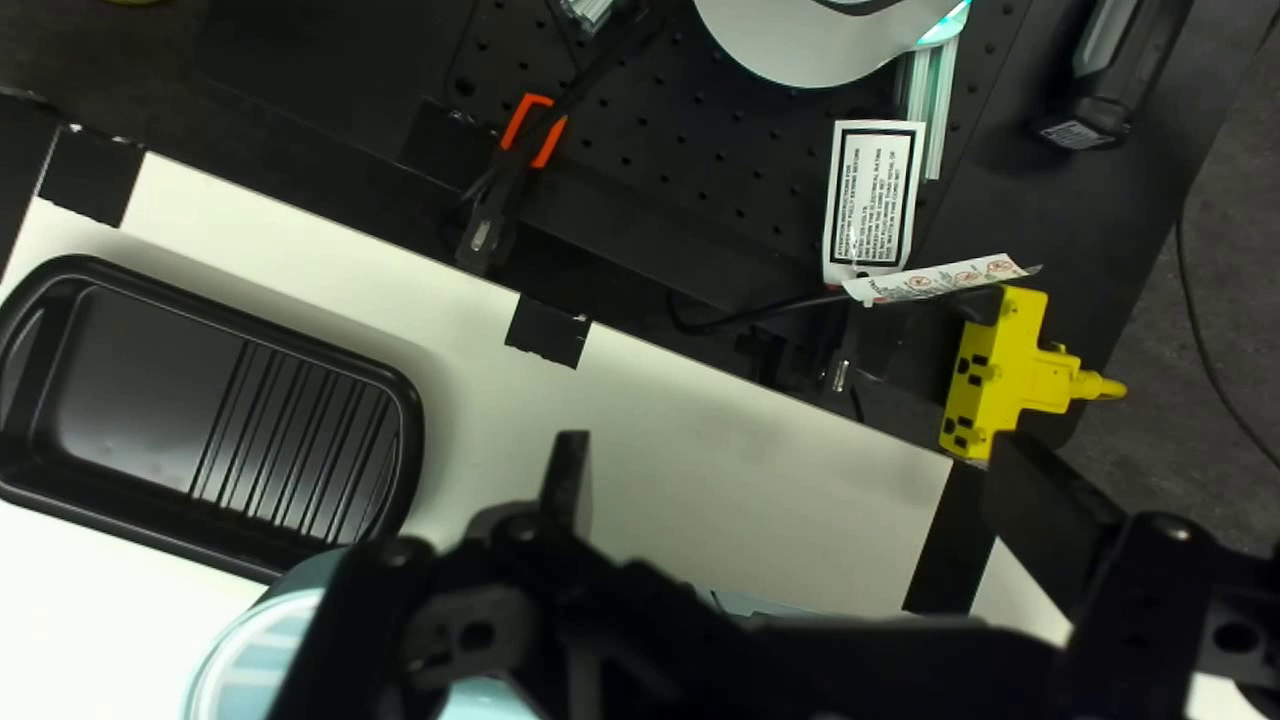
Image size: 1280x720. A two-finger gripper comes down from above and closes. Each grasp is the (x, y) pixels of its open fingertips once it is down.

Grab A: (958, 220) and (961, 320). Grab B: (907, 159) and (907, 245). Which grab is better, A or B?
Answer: A

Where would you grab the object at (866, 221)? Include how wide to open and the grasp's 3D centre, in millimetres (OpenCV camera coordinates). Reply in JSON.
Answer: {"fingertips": [[948, 297], [962, 237]], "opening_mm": 32, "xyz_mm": [163, -49, 382]}

